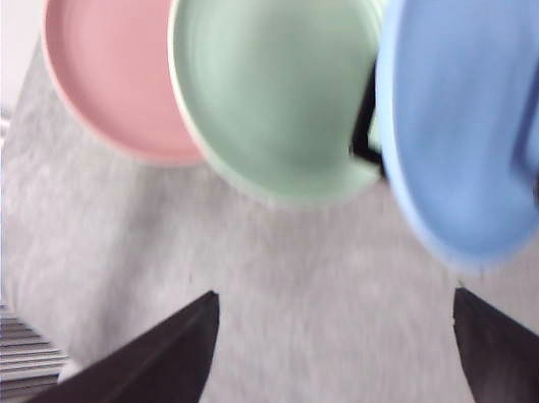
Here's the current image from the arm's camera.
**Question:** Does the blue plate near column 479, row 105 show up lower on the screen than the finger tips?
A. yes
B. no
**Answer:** B.

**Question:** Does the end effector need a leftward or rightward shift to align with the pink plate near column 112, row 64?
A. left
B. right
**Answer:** A.

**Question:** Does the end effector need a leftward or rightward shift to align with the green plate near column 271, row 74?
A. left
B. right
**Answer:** A.

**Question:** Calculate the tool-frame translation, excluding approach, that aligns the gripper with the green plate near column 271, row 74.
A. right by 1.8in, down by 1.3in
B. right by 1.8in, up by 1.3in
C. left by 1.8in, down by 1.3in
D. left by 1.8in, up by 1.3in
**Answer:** D.

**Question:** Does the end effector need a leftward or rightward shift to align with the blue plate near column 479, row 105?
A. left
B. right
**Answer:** B.

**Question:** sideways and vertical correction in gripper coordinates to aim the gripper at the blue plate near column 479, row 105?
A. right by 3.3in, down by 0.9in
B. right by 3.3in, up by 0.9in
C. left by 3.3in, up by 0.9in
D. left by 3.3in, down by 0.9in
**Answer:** B.

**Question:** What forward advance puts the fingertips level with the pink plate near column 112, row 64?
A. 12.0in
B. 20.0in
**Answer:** A.

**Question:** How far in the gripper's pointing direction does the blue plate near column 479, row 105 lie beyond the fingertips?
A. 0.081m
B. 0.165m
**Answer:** B.

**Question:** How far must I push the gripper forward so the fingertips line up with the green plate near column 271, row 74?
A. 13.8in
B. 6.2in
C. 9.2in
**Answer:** C.

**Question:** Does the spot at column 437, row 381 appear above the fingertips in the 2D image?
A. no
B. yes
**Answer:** A.

